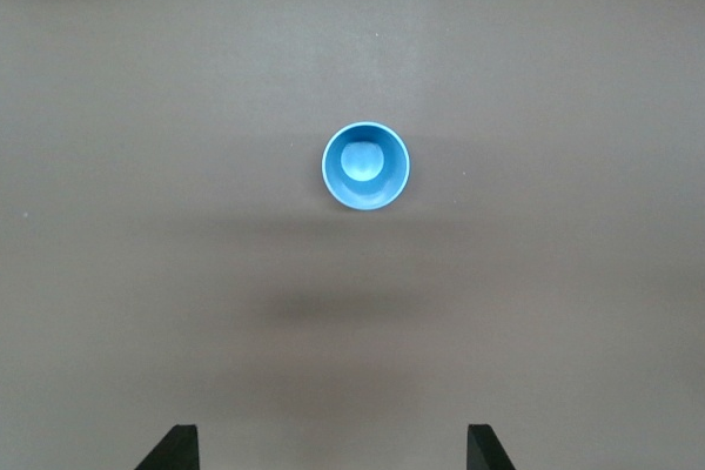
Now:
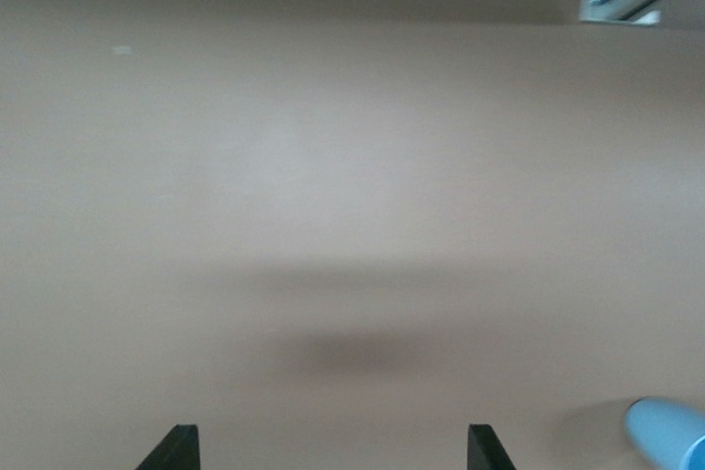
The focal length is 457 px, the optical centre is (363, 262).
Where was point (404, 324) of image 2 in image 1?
[582, 170]
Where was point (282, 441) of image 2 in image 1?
[457, 278]
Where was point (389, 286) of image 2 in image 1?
[572, 130]
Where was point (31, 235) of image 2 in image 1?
[236, 69]
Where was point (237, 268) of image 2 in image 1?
[430, 108]
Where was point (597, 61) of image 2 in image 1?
out of view
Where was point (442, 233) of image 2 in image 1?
[631, 77]
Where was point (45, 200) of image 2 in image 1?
[250, 32]
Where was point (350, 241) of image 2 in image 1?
[541, 83]
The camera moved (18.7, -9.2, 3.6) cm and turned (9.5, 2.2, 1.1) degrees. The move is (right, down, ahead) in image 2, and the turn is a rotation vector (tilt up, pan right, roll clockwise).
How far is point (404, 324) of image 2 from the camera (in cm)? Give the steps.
Match in image 1: (582, 170)
Lens distortion: small
With the camera's turn undone = (582, 170) rotated by (-9.5, -2.2, -1.1) degrees = (556, 244)
Disparity in x = 556 - 404 = 152 px
Pixels from centre = 556 - 363 = 193 px
Depth = (focal length × move right - pixels from centre × move ahead) / disparity = (457 × 18.7 - 193 × 3.6) / 152 = (8545.9 - 694.8) / 152 = 7851.1 / 152 = 51.7 cm
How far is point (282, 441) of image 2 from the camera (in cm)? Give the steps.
Match in image 1: (457, 278)
Lens distortion: small
With the camera's turn undone = (457, 278) rotated by (-9.5, -2.2, -1.1) degrees = (441, 353)
Disparity in x = 441 - 282 = 159 px
Pixels from centre = 441 - 363 = 78 px
Depth = (focal length × move right - pixels from centre × move ahead) / disparity = (457 × 18.7 - 78 × 3.6) / 159 = (8545.9 - 280.8) / 159 = 8265.1 / 159 = 52.0 cm
